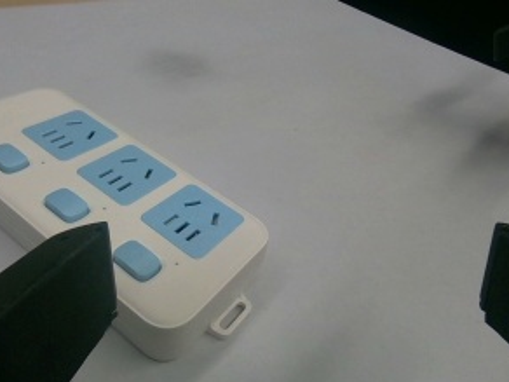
Operator: Is the width of the small blue button seen at <136, 259> shorter than 30 mm? Return a boolean.
Robot: True
Operator: Taking the power strip seen at <54, 171> as the reference point, is the small blue button seen at <136, 259> to the right or to the left in the picture?
Robot: Right
Operator: When the power strip seen at <54, 171> is moved to the small blue button seen at <136, 259>, is the motion up or down in the image?
Robot: Down
